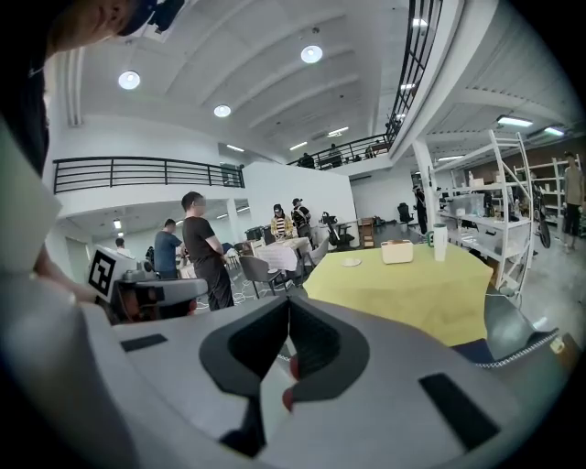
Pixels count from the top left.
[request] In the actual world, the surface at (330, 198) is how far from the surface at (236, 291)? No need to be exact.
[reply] 364 cm.
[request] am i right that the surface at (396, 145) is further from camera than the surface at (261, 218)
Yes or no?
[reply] No.
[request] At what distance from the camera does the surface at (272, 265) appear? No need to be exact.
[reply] 227 cm.
